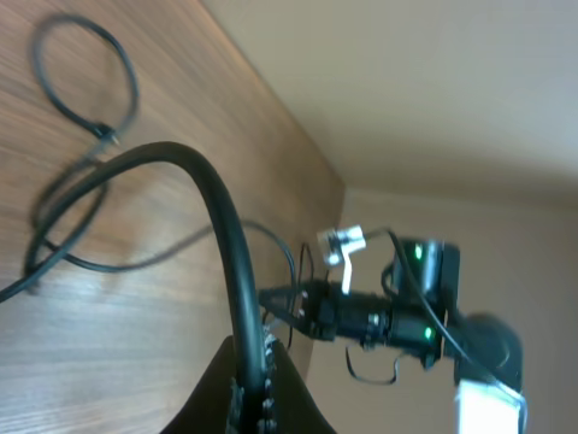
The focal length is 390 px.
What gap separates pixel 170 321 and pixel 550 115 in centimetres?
63.2

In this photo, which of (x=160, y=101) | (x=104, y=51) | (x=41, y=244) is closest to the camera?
(x=41, y=244)

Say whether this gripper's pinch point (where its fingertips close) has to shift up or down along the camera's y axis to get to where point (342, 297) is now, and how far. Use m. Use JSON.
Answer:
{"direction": "down", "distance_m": 0.055}

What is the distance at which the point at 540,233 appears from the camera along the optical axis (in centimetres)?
95.0

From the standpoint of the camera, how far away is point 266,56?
60.0 centimetres

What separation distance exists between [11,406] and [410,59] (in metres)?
0.610

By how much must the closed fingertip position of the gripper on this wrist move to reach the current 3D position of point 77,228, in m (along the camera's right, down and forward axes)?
(-0.206, -0.022, 0.284)

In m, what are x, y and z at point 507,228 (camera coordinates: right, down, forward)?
(0.520, 0.028, 0.977)

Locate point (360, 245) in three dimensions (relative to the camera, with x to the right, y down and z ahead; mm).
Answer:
(81, 33, 462)

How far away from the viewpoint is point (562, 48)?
47.8cm

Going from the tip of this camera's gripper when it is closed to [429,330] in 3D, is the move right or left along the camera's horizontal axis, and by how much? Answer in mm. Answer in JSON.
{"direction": "right", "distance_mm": 156}

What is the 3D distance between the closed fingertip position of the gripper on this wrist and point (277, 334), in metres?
0.784

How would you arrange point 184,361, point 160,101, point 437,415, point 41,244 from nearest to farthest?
point 41,244, point 160,101, point 184,361, point 437,415

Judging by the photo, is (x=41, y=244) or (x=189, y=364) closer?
(x=41, y=244)

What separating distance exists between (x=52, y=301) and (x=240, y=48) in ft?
1.434

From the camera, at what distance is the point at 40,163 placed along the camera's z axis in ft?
1.103

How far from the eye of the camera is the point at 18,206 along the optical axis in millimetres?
323

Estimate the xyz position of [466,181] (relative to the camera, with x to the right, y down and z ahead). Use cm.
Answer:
(39.8, -8.0, 91.6)

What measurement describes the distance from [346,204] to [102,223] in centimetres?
81.7

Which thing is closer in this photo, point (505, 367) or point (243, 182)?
point (505, 367)

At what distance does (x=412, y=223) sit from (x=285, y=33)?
672mm

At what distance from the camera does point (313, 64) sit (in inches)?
23.57

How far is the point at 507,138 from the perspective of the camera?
2.299 feet

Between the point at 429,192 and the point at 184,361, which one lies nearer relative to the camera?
the point at 184,361

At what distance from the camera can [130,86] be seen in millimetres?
416

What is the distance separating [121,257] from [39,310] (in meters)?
0.104

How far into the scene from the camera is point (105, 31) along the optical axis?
380 millimetres
